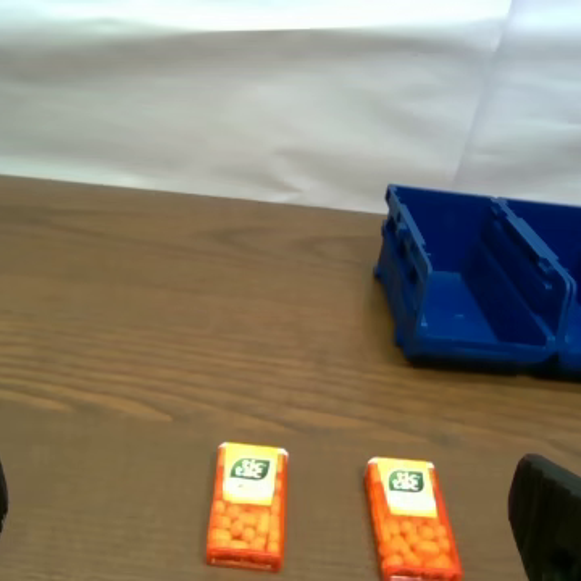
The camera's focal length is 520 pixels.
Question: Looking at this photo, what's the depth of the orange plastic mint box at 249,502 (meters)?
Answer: 0.262

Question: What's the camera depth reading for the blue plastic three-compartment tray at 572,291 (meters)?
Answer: 0.340

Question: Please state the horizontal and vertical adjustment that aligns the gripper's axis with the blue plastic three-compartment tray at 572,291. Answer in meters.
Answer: right by 0.197 / down by 0.078

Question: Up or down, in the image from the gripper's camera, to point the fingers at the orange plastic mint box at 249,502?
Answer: down

